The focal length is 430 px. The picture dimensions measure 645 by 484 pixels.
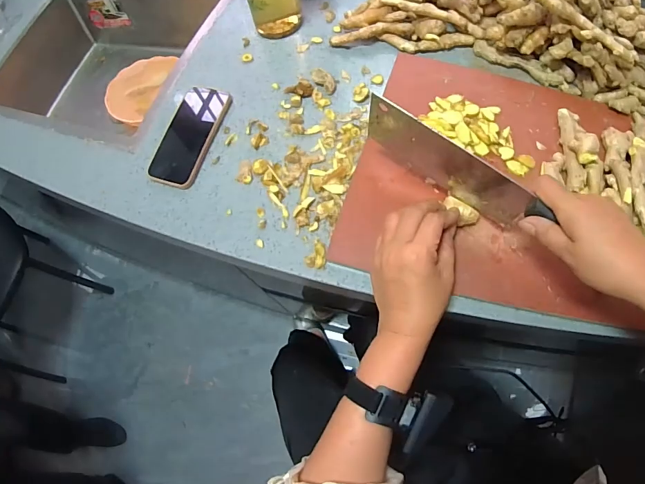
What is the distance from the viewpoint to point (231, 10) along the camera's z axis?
62.8 cm

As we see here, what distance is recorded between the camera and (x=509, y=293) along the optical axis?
412 millimetres

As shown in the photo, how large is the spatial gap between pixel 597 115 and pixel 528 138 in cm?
11.8

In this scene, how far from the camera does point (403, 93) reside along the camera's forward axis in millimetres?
514

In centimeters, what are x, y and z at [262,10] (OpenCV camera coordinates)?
(-9.7, -32.2, 53.5)

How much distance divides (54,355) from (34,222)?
572 mm

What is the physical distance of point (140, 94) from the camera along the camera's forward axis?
83.5cm

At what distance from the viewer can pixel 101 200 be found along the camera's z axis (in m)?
0.54

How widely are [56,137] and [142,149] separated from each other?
8.17 inches

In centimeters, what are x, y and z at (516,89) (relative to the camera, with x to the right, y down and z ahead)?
(24.8, -19.4, 47.9)

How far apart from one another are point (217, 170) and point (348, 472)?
374 millimetres

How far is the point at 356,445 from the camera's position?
35.8 cm

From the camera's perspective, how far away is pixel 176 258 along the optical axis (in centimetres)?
134.6

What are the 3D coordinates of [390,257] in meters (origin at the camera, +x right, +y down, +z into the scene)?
(0.062, 0.015, 0.388)

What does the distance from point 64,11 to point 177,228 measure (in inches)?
32.10

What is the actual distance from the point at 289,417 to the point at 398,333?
1.133 feet

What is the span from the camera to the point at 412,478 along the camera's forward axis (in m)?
0.45

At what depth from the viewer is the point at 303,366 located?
2.239ft
